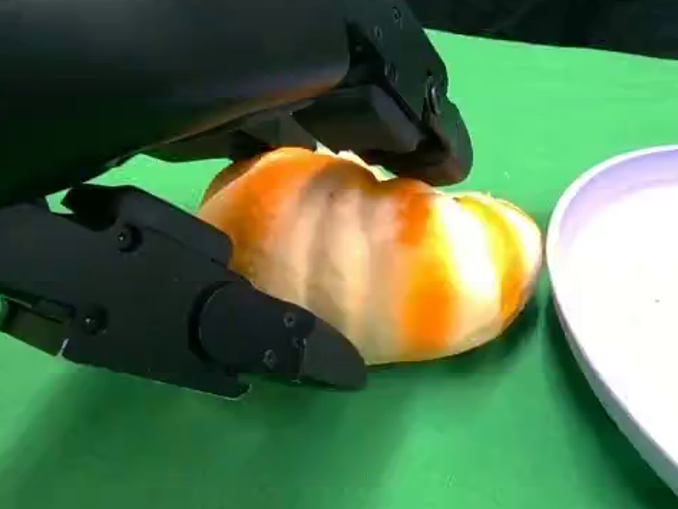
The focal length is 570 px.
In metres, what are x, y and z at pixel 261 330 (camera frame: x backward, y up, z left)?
(-0.105, -0.014, 0.014)

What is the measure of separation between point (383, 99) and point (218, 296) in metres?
0.052

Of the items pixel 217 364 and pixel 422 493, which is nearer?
pixel 217 364

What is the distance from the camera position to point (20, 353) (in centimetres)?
16.4

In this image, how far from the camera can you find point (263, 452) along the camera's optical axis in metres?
0.138

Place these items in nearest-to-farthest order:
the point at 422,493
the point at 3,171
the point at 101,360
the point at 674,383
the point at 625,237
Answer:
the point at 3,171, the point at 101,360, the point at 422,493, the point at 674,383, the point at 625,237

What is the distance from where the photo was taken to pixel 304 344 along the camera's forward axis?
11.4 cm

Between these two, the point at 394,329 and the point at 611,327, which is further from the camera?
the point at 611,327

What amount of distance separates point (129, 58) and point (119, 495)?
0.348 feet

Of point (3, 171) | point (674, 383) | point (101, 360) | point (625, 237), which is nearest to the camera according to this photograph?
point (3, 171)

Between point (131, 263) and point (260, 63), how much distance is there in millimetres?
38

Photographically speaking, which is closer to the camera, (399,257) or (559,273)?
(399,257)

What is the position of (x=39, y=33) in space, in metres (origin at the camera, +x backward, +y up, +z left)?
(-0.053, 0.021, 0.028)

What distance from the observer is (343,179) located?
0.459ft

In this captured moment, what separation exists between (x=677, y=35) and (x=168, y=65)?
0.784 m

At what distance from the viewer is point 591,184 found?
193 millimetres

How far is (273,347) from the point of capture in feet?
0.350

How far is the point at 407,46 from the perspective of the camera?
0.392 ft

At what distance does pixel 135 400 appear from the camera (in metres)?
0.150

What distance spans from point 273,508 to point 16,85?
104 mm

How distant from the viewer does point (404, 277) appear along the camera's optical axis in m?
0.136

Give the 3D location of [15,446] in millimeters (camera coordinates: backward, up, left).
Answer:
(-140, -47, 78)

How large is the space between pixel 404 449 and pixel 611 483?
48 mm
